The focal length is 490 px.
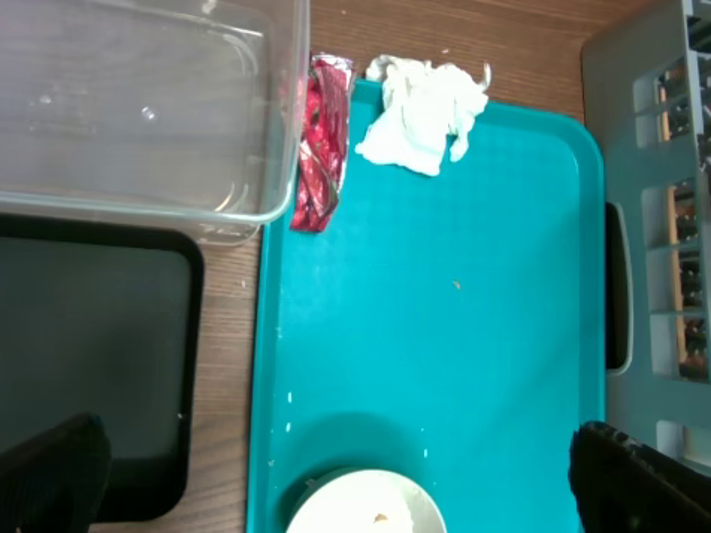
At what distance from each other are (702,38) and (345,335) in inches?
16.35

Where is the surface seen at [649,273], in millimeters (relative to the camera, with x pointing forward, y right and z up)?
(412, 247, -6)

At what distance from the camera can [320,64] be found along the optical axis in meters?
0.356

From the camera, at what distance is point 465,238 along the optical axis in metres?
0.421

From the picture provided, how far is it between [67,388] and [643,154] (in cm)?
48.8

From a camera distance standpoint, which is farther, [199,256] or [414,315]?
[414,315]

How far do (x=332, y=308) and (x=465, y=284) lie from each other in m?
0.118

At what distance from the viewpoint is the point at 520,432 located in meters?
0.418

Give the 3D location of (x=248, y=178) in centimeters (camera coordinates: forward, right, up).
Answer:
(37.5, -8.3, 6.8)

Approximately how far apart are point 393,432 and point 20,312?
0.285 meters

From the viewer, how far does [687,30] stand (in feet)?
1.268

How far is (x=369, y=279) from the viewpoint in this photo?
1.291 feet

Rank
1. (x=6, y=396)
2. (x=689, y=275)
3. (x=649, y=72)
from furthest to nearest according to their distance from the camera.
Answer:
(x=649, y=72) > (x=689, y=275) > (x=6, y=396)

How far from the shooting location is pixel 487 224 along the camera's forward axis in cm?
42.9

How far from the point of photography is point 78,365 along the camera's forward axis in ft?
1.080

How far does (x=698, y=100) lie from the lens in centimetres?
38.0

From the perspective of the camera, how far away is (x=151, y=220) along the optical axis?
11.18 inches

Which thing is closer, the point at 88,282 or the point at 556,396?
the point at 88,282

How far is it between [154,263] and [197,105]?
0.126m

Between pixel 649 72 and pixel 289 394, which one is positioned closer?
pixel 289 394

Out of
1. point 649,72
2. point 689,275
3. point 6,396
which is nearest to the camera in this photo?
point 6,396

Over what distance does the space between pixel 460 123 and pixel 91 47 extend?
0.939 ft

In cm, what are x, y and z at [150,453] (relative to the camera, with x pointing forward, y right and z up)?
(33.6, -14.5, -13.2)
